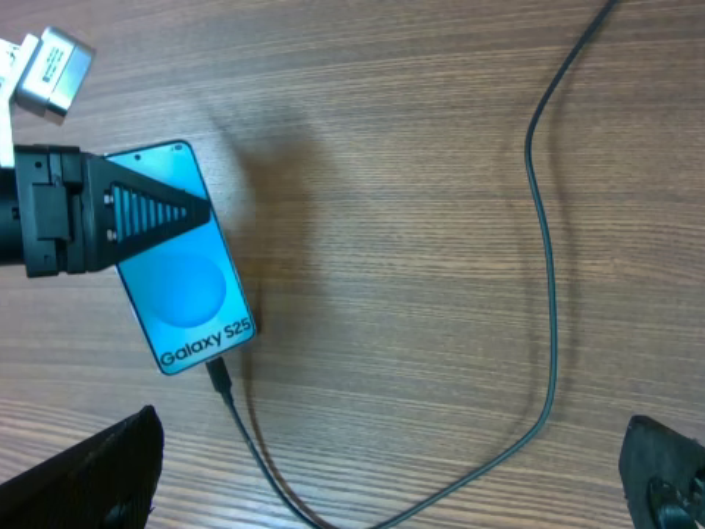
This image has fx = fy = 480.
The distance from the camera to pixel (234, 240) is 371 mm.
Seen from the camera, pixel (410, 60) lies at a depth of 331 mm.
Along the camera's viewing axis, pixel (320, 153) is 350 mm out.
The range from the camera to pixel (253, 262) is 364 mm.
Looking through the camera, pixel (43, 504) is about 68 mm away.
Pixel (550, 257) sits 288 mm from the camera.
